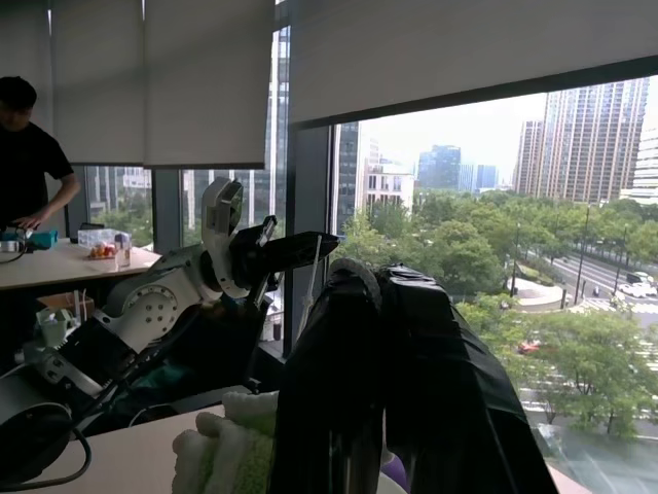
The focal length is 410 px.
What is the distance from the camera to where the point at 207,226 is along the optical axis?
0.379 m

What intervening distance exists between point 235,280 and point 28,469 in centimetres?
22.0

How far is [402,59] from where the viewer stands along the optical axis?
82.5 centimetres

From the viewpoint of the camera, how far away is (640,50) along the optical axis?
1.706 ft

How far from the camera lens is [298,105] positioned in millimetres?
969

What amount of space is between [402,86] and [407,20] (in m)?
0.128

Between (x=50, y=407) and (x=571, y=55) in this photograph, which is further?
(x=571, y=55)

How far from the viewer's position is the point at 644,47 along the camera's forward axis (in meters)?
0.516

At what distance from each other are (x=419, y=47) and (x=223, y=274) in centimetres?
64.6

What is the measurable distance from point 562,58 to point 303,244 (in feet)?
1.649

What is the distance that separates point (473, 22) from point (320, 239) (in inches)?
21.88

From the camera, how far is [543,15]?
60.6 cm

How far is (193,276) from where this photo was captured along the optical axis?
15.26 inches

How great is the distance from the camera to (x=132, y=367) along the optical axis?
0.355 meters

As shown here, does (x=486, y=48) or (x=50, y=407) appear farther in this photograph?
(x=486, y=48)

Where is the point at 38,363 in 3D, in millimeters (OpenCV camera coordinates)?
(-231, 97, 327)

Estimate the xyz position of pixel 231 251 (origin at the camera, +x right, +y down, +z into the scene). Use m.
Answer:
(-0.087, 0.006, 0.393)

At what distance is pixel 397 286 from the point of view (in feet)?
0.262

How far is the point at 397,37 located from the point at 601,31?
38.5cm

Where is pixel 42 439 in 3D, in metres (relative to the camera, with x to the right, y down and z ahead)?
(-0.219, 0.153, 0.314)
